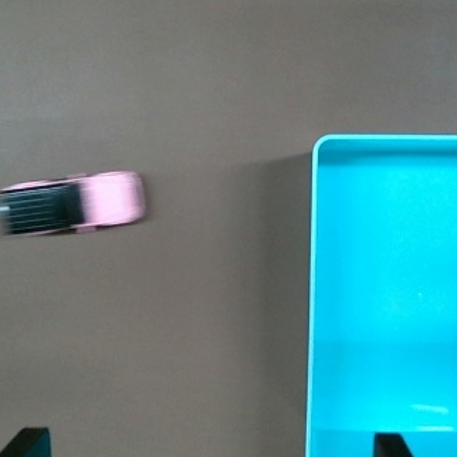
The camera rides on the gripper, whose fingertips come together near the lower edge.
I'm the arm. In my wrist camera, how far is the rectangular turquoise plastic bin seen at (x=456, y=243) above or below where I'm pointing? Offset is 1.3 cm up.
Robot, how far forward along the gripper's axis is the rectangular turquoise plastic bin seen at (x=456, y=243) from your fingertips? Roughly 39.2 cm.
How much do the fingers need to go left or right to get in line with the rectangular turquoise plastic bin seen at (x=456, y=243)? Just about 22.0 cm right.
